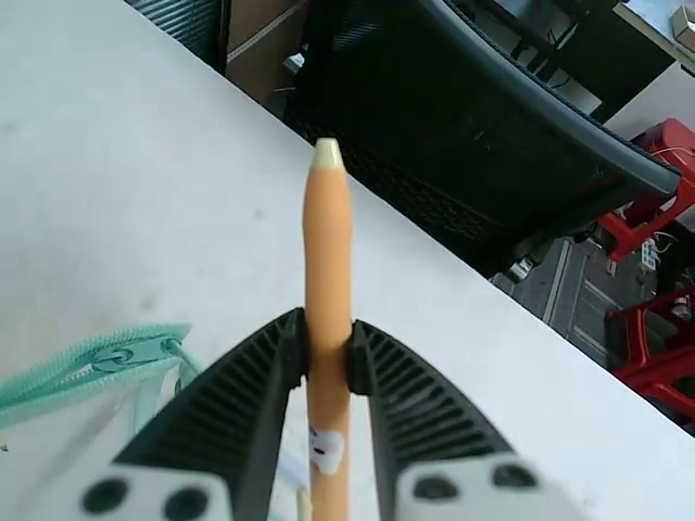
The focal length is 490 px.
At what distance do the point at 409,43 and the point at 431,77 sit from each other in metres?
0.04

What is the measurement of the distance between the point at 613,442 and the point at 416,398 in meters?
0.49

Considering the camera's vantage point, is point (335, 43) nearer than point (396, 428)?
No

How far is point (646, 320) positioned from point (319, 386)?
6.278 feet

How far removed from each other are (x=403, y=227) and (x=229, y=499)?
0.47 m

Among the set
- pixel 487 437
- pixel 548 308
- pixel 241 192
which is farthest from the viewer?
pixel 548 308

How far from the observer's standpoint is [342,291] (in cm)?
13.4

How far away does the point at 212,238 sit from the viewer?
443 millimetres

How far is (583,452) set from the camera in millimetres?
481

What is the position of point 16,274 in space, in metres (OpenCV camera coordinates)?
(-0.255, 0.010, 0.366)

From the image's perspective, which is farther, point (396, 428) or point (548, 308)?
point (548, 308)

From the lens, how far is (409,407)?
0.10 m

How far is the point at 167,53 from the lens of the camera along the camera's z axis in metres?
0.53

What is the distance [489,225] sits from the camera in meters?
0.70

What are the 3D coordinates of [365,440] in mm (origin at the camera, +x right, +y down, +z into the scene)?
(6, 147, 403)

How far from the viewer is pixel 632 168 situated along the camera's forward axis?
0.45m

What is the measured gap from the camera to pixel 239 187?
1.582ft

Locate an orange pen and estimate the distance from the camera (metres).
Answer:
[328,239], 0.129 metres
